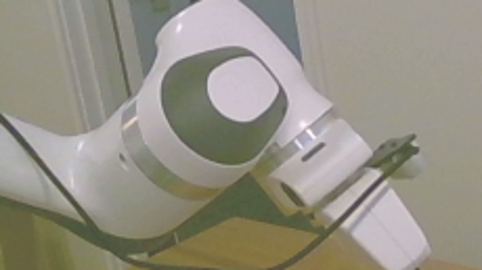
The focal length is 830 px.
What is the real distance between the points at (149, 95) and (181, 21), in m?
0.09
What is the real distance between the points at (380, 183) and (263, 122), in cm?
9.5
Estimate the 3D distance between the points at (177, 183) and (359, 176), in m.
0.13
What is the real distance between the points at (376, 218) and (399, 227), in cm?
1.7
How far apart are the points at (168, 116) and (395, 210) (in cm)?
17.0
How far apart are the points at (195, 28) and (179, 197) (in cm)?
12.9
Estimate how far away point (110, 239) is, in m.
0.61
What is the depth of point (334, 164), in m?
0.59
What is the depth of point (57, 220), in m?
0.60
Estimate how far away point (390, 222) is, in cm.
58.4
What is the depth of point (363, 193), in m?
0.59
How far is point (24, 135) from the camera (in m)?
0.58
